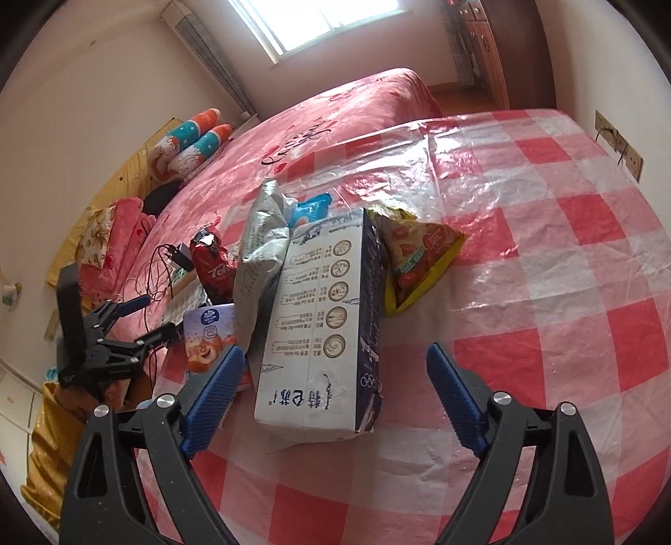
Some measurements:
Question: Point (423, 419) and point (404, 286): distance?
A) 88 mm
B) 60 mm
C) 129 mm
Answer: A)

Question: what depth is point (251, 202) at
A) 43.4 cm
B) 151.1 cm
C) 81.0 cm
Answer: A)

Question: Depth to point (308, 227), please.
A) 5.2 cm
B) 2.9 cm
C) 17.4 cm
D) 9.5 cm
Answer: C)

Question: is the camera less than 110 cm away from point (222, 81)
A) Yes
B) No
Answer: B)

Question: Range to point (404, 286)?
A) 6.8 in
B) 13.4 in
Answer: A)

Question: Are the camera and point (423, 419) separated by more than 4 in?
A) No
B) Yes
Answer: B)

